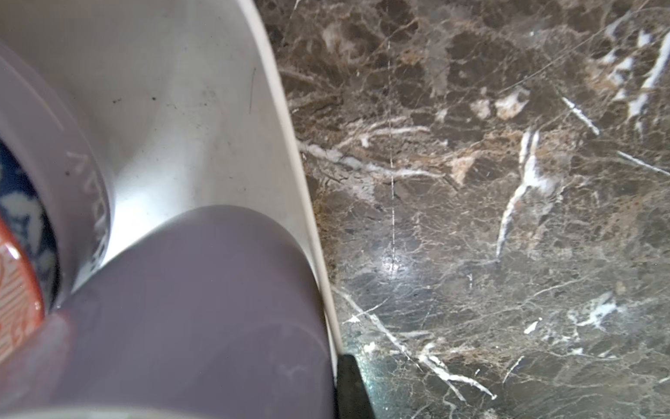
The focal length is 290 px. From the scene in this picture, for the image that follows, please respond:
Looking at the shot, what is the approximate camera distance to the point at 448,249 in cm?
17.6

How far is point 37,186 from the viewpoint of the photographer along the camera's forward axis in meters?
0.073

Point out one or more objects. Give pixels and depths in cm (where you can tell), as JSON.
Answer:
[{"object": "lavender mug", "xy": [189, 309]}, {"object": "lavender bowl", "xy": [1, 83], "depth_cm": 7.3}]

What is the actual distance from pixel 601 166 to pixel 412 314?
5.21 inches

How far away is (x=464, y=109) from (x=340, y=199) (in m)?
0.075

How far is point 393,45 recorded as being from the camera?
13.2cm

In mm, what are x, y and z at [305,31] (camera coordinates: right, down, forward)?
(-13, -73, 126)

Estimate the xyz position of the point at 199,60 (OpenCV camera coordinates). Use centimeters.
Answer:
(-6.0, -6.1, 12.5)

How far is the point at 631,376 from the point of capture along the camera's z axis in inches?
9.28

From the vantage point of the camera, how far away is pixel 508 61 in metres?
0.139

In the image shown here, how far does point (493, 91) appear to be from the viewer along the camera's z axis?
14.3 cm

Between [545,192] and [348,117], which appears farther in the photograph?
[545,192]

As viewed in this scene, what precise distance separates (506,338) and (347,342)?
113 millimetres

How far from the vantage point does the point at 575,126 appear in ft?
0.504

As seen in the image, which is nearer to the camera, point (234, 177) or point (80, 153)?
point (80, 153)

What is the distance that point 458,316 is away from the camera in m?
0.198

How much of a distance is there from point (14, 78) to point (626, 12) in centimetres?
23.3

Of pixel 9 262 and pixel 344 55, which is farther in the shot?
pixel 344 55
